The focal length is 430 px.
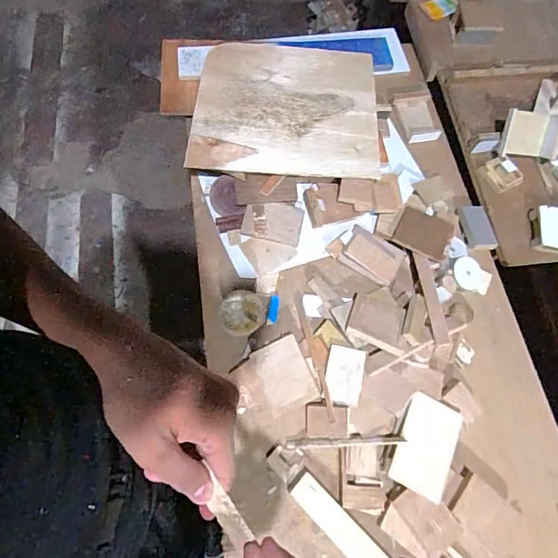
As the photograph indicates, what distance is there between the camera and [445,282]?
711 mm

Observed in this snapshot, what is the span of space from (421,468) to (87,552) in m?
0.433

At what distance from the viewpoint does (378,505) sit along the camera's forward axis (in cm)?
65.6

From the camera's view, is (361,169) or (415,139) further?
(415,139)

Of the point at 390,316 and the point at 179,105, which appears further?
the point at 179,105

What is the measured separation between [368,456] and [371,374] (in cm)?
11.5

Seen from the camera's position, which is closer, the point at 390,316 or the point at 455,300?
the point at 390,316

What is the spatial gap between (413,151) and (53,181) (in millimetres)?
1315

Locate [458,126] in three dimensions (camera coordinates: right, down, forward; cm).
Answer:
(36.0, -31.1, 83.1)

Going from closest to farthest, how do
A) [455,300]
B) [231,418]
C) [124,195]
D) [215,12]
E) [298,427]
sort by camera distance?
[231,418] < [298,427] < [455,300] < [124,195] < [215,12]

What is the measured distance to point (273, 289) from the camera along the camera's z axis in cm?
74.2

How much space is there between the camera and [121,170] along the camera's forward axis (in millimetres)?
1542

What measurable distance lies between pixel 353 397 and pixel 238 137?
18.25 inches

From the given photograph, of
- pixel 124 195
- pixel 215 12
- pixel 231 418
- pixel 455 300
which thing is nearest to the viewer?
pixel 231 418

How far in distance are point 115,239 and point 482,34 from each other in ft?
4.294

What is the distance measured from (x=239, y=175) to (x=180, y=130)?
97.3cm

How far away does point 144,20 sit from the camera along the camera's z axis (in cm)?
165.1

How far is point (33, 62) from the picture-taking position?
5.147 feet

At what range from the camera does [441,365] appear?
0.715 metres

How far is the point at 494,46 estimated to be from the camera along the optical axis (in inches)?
33.69

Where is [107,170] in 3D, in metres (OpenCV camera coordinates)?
(-0.639, -0.411, 1.538)

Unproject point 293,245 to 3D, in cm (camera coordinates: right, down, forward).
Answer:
(2.6, -6.5, 75.6)

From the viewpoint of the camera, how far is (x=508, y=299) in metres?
0.775
